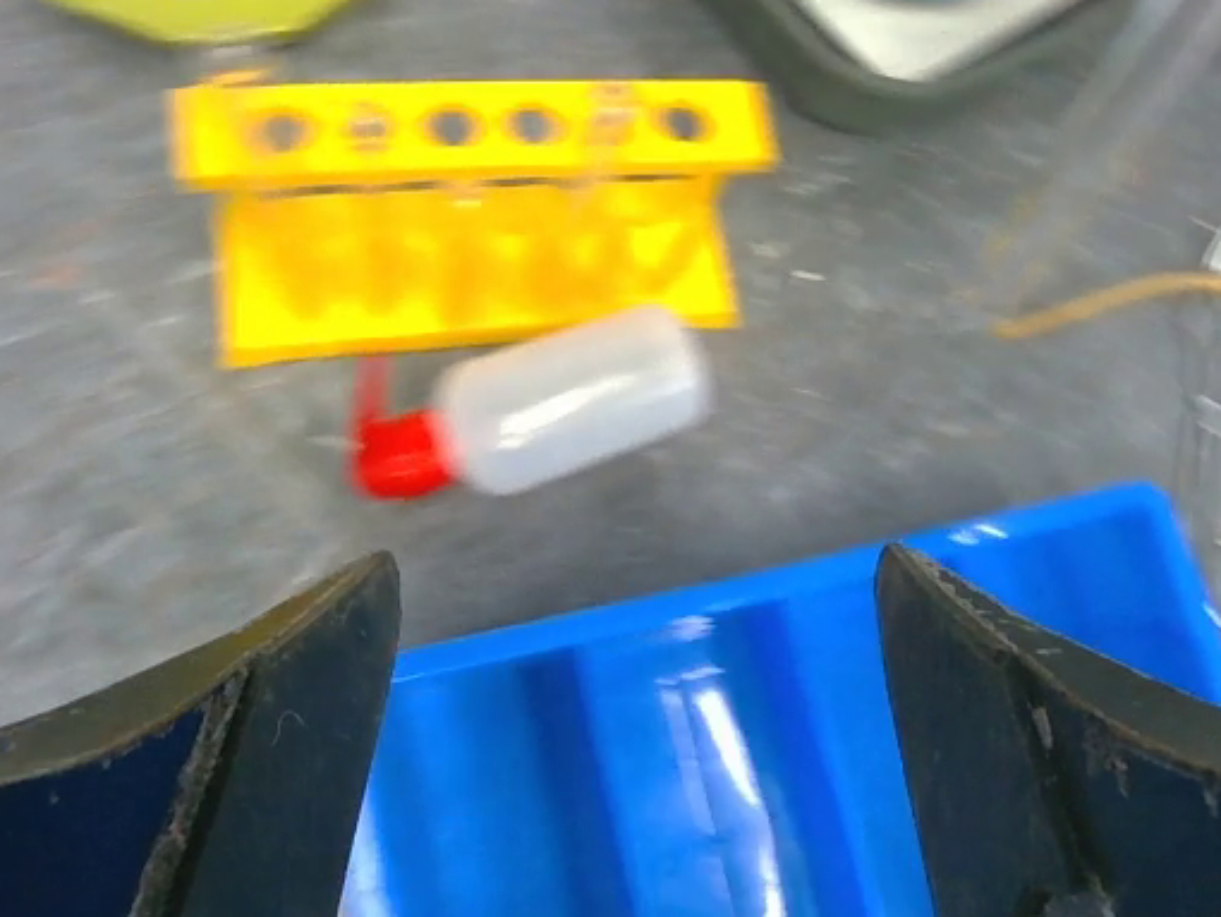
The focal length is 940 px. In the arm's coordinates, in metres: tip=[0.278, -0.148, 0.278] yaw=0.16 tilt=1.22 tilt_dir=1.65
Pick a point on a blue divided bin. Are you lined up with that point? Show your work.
Blue divided bin: at (599, 733)
Where the gripper would land if lowered straight down: (516, 702)
Error right in the picture: about 0.028 m
Error up in the picture: about -0.015 m
Picture right, in the arm's axes = (cos(yaw), sin(yaw)) = (cos(0.16), sin(0.16)) = (0.987, 0.159)
Picture up, in the arm's axes = (-sin(yaw), cos(yaw)) = (-0.159, 0.987)
Move = error right * picture right + error up * picture up = 0.028 * (0.987, 0.159) + (-0.015) * (-0.159, 0.987) = (0.030, -0.010) m
Target = tip + move = (0.278, -0.148) + (0.030, -0.010) = (0.308, -0.158) m
Distance to move = sqrt(0.030^2 + (-0.010)^2) = 0.032 m
Lined up (within 0.02 m)? 0.032 >= 0.02, so no
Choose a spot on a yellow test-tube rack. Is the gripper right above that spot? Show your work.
Yellow test-tube rack: at (408, 214)
Where the gripper would land if lowered straight down: (516, 702)
Error right in the picture: about -0.059 m
Error up in the picture: about 0.206 m
Picture right, in the arm's axes = (cos(yaw), sin(yaw)) = (cos(0.16), sin(0.16)) = (0.987, 0.159)
Picture up, in the arm's axes = (-sin(yaw), cos(yaw)) = (-0.159, 0.987)
Move = error right * picture right + error up * picture up = -0.059 * (0.987, 0.159) + 0.206 * (-0.159, 0.987) = (-0.091, 0.194) m
Target = tip + move = (0.278, -0.148) + (-0.091, 0.194) = (0.187, 0.046) m
Distance to move = sqrt((-0.091)^2 + 0.194^2) = 0.214 m
Lined up (within 0.02 m)? 0.214 >= 0.02, so no
